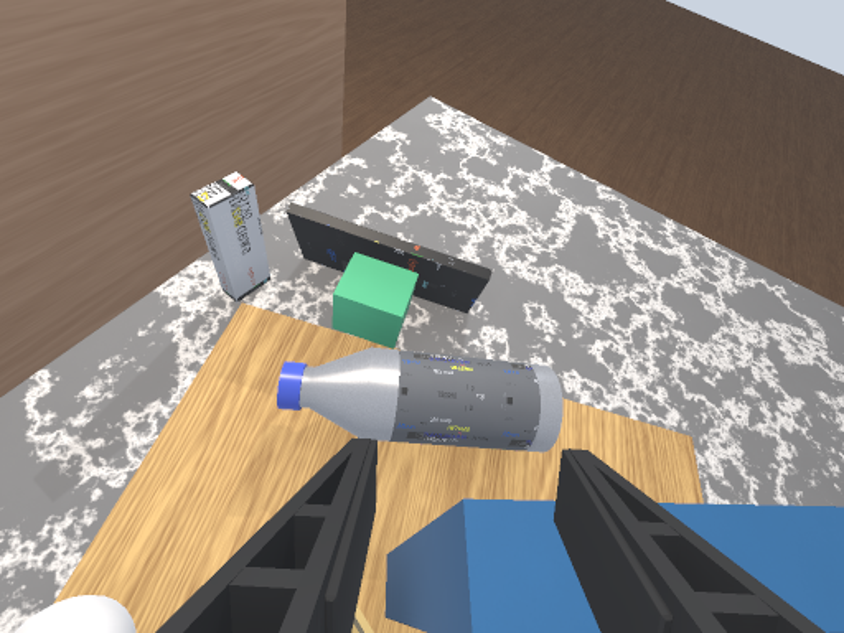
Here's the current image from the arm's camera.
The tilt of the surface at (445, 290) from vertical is 17°.
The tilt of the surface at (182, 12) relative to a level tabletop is 90°.
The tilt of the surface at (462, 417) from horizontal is 44°.
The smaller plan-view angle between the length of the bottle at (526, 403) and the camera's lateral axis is 1°.
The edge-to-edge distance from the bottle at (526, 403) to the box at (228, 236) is 8.2 centimeters.
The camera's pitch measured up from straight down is 36°.
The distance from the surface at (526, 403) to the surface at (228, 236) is 22.1 centimeters.
